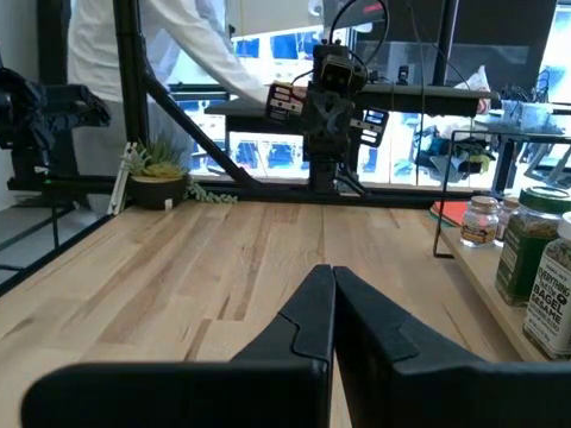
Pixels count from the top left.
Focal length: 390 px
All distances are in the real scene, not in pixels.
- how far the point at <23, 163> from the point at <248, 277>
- 60.7 cm
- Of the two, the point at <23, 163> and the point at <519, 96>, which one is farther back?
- the point at <519, 96>
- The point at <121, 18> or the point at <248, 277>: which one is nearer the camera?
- the point at <248, 277>
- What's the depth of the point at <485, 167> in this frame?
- 276.9 cm
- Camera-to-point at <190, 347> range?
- 36.1 cm
